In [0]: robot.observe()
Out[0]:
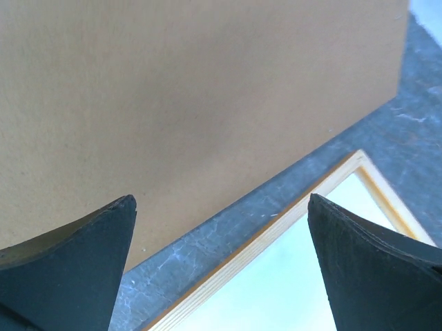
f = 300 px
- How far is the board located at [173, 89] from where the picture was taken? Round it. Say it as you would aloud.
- twenty-two centimetres
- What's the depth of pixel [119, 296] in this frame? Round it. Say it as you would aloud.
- twenty-nine centimetres
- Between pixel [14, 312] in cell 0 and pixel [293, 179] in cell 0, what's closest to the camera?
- pixel [14, 312] in cell 0
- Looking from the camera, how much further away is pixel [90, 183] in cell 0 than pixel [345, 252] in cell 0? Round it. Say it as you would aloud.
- twelve centimetres
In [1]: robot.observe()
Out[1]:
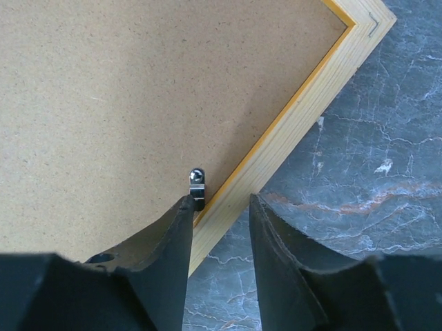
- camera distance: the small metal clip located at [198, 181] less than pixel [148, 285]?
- no
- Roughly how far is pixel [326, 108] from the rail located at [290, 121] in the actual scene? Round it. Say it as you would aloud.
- two centimetres
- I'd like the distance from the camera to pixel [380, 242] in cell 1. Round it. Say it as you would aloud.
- eighteen centimetres
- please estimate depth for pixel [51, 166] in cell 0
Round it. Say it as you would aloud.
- twenty centimetres
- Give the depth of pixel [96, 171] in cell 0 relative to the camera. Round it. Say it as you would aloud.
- twenty-two centimetres
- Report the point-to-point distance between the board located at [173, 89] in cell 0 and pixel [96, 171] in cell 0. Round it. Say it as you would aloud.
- eight centimetres
